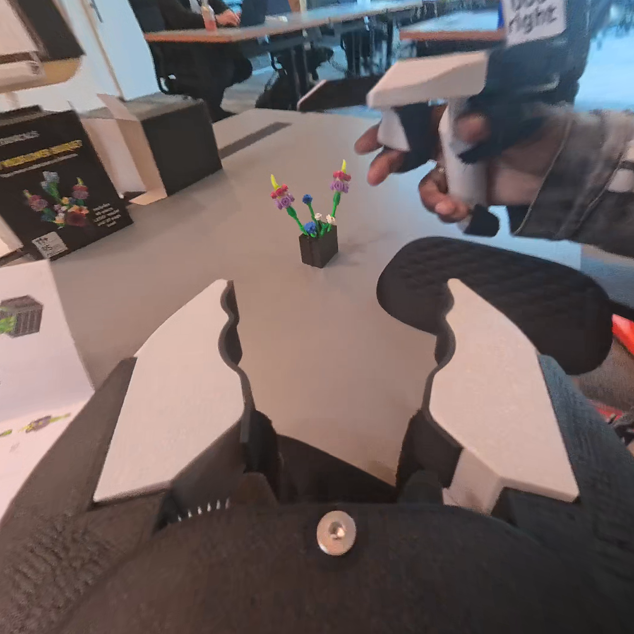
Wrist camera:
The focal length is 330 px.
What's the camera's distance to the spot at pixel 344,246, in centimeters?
37.0
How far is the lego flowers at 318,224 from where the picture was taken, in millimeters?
335
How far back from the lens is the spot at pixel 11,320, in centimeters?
23.4
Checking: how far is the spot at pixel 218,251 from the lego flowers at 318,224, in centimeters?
12.3
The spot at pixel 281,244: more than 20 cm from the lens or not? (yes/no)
yes
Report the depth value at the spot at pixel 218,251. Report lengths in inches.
15.1
